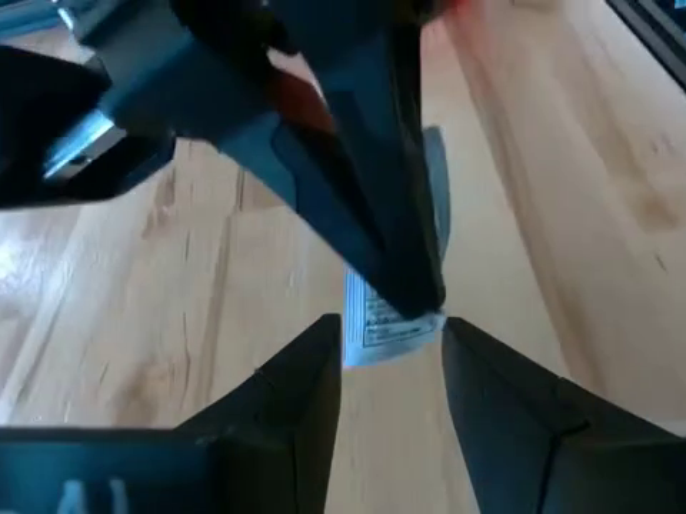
The real-world distance between point (240,341) and point (236,320) is approximately 1.1 centimetres.
Comparing how far point (240,341) and point (603,93) are from the camera, the nearer is point (240,341).
Of point (236,320) and point (126,219), the one sitting further away is point (126,219).
The z-distance from the camera to point (223,34) is 10.3 centimetres.
The range from the camera to point (160,256) is 22.7 centimetres.
The camera is separated from point (466,334) by 9.4 centimetres.
As the crow flies, point (466,334) to point (603,93) is 19.7 centimetres.
